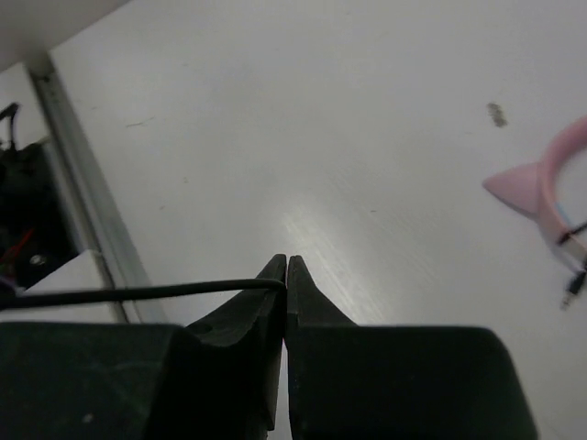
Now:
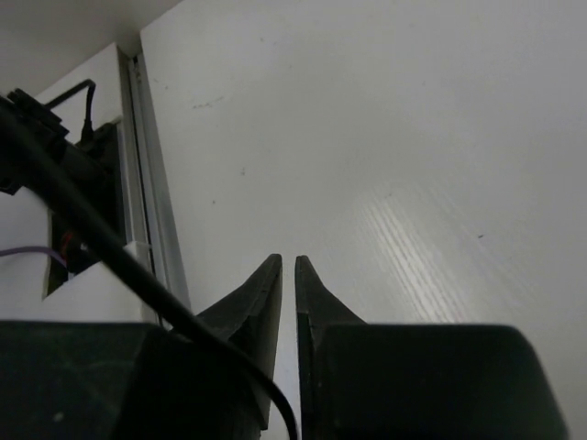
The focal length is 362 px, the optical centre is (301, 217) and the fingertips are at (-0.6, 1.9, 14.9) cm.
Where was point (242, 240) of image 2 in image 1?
[193, 237]
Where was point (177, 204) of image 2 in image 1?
[124, 214]
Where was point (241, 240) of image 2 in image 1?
[192, 237]
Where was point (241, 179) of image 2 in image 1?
[183, 187]
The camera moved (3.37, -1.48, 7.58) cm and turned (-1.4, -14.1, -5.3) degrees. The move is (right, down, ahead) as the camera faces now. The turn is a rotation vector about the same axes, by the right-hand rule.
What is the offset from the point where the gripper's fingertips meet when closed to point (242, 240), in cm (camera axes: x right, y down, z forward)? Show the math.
Match in image 1: (193, 237)
Lens distortion: small
Without the rotation = (193, 237) rotated by (1.4, 14.1, 5.3) degrees = (284, 222)
Disparity in x = 284 − 242 = 42 px
Pixels from centre = 284 − 301 = -17 px
Depth = (focal length × move right − pixels from centre × move ahead) ÷ disparity = (362 × 3.37 − (-17) × 7.58) ÷ 42 = (1219.94 − (-128.86)) ÷ 42 = 1348.8 ÷ 42 = 32.1 cm
Right of the camera = (x − centre x) × depth ÷ focal length = (242 − 301) × 32.1 ÷ 362 = -5.2 cm
Down from the camera = (y − centre y) × depth ÷ focal length = (240 − 217) × 32.1 ÷ 362 = 2.0 cm
From the fingertips = (right, down, depth) − fingertips = (-5.2, 2.0, 32.1) − (-0.6, 1.9, 14.9) = (-4.6, 0.1, 17.2) cm
Between the fingers? no
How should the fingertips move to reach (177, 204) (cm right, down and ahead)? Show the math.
Match in image 1: (124, 214)
Lens distortion: small
Without the rotation = (124, 214) rotated by (1.4, 14.1, 5.3) degrees = (225, 195)
Disparity in x = 225 − 177 = 48 px
Pixels from centre = 225 − 301 = -76 px
Depth = (focal length × move right − pixels from centre × move ahead) ÷ disparity = (362 × 3.37 − (-76) × 7.58) ÷ 48 = (1219.94 − (-576.08)) ÷ 48 = 1796.02 ÷ 48 = 37.4 cm
Right of the camera ≈ -13.0 cm
Down from the camera ≈ -1.3 cm
From the fingertips = (right, down, depth) − fingertips = (-13.0, -1.3, 37.4) − (-0.6, 1.9, 14.9) = (-12.4, -3.2, 22.5) cm
Between the fingers? no
